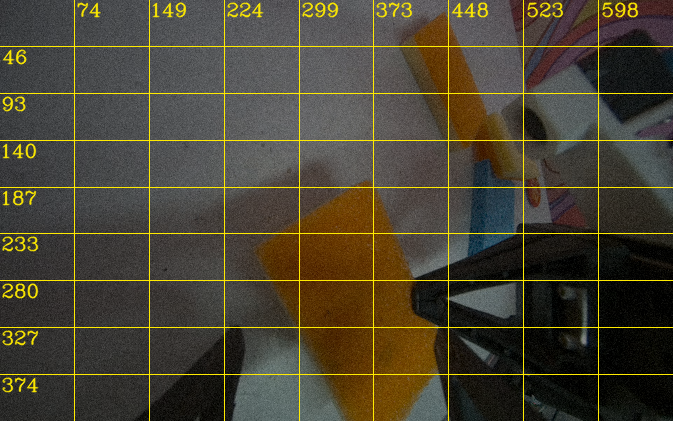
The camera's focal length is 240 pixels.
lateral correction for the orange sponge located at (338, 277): 0.1 centimetres right
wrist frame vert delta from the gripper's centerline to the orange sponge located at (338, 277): 1.0 centimetres up
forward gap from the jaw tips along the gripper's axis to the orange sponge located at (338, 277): 2.4 centimetres
